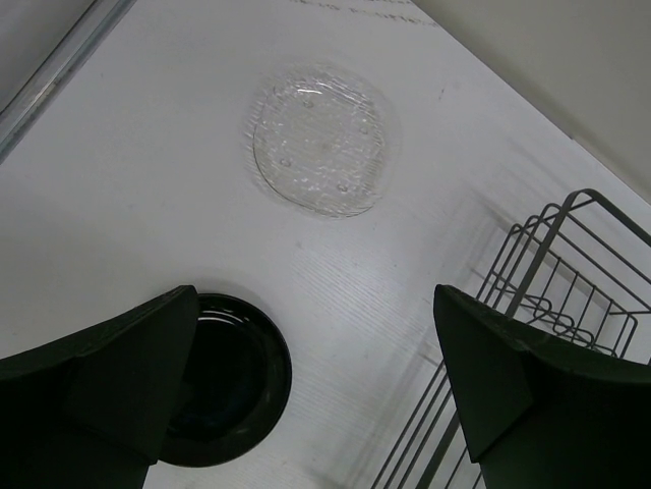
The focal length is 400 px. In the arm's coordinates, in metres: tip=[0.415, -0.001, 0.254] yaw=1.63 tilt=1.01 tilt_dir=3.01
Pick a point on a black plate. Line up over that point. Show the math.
Black plate: pixel (234, 394)
Going straight down, the gripper lands at: (251, 289)
Error right in the picture: about -0.016 m
Error up in the picture: about -0.095 m
Picture right, in the arm's axes = (cos(yaw), sin(yaw)) = (cos(1.63), sin(1.63)) = (-0.059, 0.998)
Picture up, in the arm's axes = (-sin(yaw), cos(yaw)) = (-0.998, -0.059)
Move = error right * picture right + error up * picture up = -0.016 * (-0.059, 0.998) + (-0.095) * (-0.998, -0.059) = (0.096, -0.010) m
New position = tip + move = (0.415, -0.001) + (0.096, -0.010) = (0.511, -0.011) m
Distance to move = sqrt(0.096^2 + (-0.010)^2) = 0.097 m
Lined up to begin with (within 0.02 m)? 0.097 >= 0.02, so no
